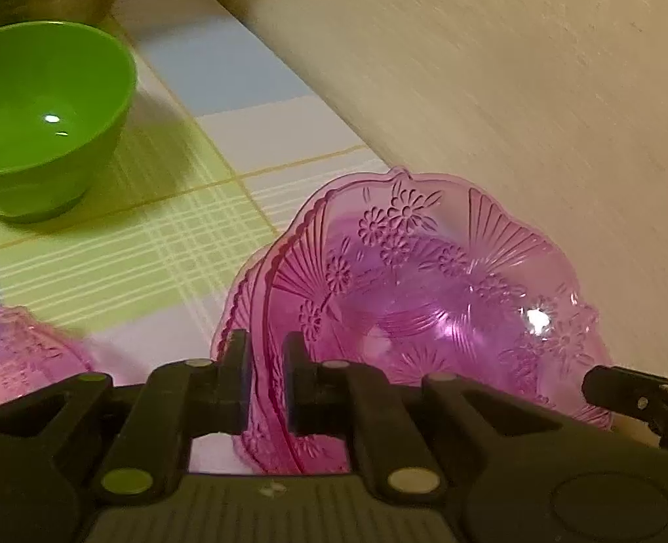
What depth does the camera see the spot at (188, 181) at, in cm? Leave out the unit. 31.5
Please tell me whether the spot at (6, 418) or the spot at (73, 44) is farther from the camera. spot at (73, 44)
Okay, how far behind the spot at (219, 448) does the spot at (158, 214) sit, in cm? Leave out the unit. 6.8
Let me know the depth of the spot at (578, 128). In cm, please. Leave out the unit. 25.5
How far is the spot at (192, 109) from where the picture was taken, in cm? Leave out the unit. 35.7
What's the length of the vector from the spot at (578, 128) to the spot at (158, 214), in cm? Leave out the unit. 26.3
